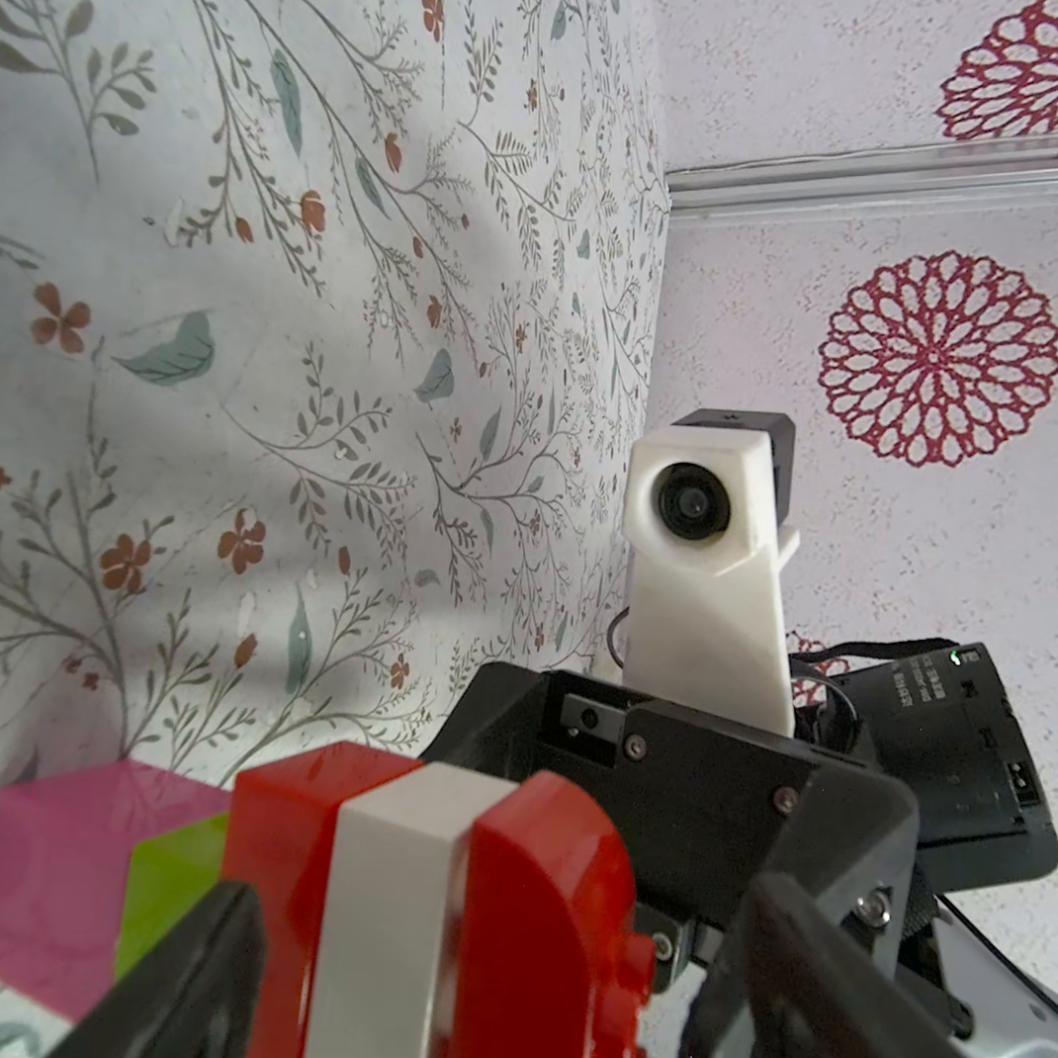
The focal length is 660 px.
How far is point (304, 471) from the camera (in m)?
0.204
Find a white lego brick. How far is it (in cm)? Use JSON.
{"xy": [397, 866], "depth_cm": 9.0}
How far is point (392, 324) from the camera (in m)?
0.243
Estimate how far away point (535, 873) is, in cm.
8.7
